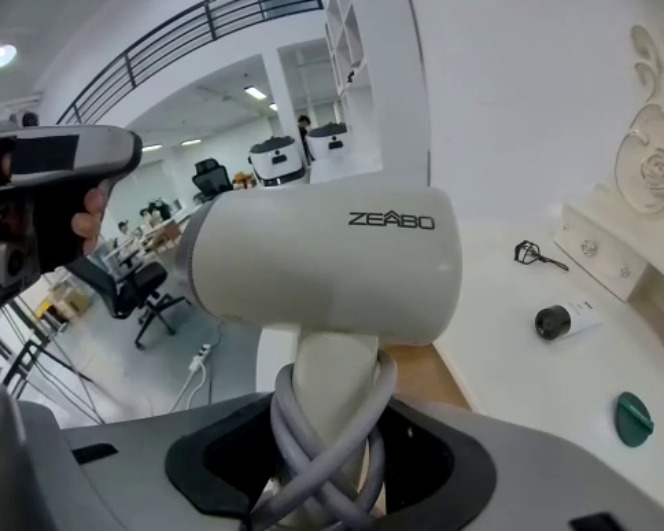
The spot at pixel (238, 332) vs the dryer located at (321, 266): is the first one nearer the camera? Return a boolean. false
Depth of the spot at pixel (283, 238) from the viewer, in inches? 3.0
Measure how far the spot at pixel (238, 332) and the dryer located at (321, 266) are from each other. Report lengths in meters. 1.437
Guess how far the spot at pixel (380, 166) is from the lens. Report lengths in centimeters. 99.0
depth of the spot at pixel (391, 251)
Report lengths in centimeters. 7.1
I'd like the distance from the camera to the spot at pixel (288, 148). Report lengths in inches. 82.2
